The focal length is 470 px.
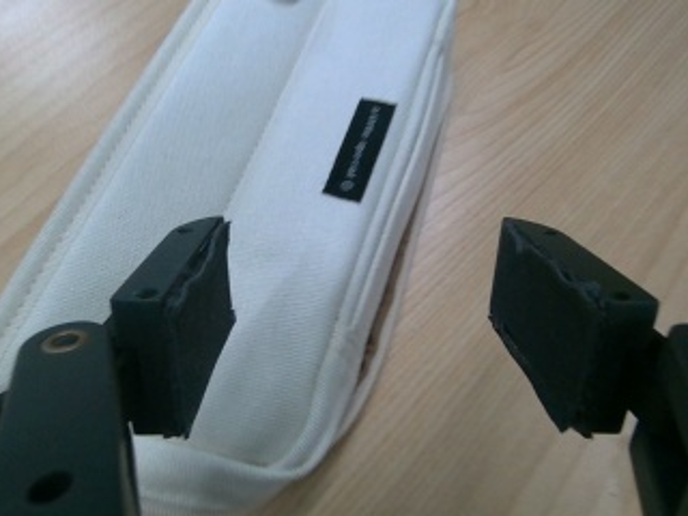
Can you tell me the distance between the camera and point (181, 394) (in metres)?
0.08

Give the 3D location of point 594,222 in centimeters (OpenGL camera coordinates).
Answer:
(10.6, 1.5, -20.0)

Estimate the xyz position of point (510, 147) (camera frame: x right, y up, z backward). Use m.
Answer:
(0.075, 0.050, -0.212)

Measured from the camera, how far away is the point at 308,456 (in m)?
0.16

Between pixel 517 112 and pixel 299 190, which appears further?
pixel 517 112

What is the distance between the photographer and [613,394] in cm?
7.8

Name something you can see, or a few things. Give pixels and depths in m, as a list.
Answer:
- pencil case [308,162]: 0.202 m

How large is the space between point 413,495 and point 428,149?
0.456 ft

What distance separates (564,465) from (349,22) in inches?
8.39

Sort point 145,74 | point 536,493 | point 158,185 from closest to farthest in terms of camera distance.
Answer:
point 536,493
point 158,185
point 145,74

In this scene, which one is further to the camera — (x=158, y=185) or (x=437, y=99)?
(x=437, y=99)

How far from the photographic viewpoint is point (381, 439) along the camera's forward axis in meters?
0.16

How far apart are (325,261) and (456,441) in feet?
0.27

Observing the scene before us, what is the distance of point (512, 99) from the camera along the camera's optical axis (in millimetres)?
222

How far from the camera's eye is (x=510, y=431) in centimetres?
16.6

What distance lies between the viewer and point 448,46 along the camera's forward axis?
23.2 cm

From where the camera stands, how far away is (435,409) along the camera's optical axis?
0.549 ft

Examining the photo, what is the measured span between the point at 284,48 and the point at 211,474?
0.619ft
